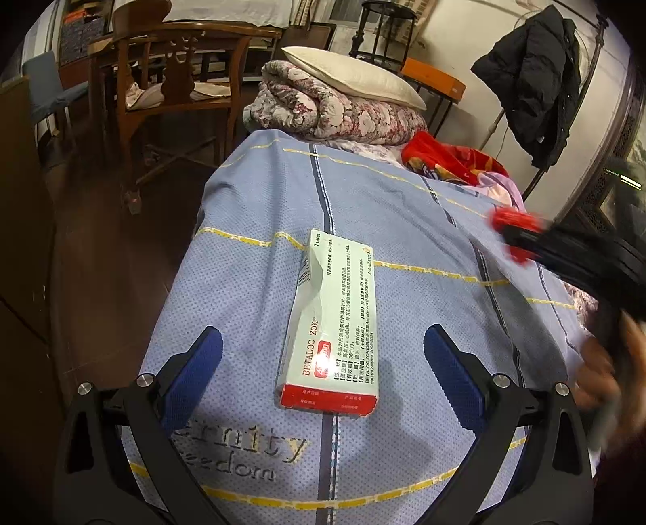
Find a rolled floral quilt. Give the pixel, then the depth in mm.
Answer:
(323, 105), 698 mm

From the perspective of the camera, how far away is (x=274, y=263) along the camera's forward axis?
16.1cm

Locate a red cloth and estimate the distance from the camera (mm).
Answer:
(444, 158), 861 mm

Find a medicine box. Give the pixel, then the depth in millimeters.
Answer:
(333, 323), 119 millimeters

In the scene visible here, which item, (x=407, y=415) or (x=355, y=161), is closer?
(x=407, y=415)

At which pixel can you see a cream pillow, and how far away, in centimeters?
(351, 77), 72.8 centimeters

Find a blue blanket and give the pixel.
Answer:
(250, 283)

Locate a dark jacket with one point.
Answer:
[533,81]

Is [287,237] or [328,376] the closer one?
[328,376]

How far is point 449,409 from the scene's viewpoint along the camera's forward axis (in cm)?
11.8

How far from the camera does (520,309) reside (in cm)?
19.4

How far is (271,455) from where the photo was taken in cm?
8.6

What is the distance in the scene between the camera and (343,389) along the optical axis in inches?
3.95

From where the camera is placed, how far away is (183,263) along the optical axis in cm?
14.4

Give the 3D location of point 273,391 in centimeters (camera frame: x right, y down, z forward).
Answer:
(-2.5, 6.6, 10.9)

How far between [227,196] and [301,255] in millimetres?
86

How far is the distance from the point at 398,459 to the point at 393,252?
6.00 inches

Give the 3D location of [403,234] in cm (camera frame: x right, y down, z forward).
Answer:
(7.3, -2.1, 21.8)

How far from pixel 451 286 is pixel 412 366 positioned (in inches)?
3.44

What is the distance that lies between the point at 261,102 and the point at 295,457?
3.598ft

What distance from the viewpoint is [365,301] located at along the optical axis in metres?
0.14

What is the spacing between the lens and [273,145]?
0.27 meters

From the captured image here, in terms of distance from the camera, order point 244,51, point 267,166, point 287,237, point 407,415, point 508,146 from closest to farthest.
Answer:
1. point 407,415
2. point 287,237
3. point 267,166
4. point 244,51
5. point 508,146
